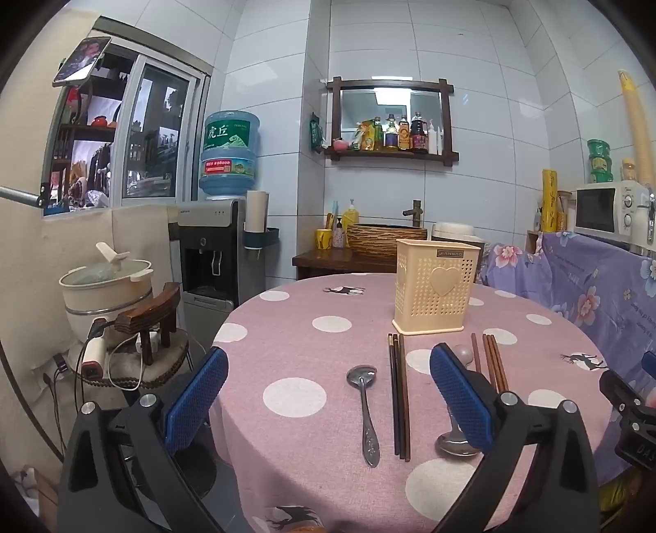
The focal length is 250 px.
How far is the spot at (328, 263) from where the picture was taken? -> The camera depth at the spot at (328, 263) is 1058 mm.
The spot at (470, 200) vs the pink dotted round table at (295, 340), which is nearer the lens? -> Comparing the spot at (470, 200) with the pink dotted round table at (295, 340), the nearer to the camera is the pink dotted round table at (295, 340).
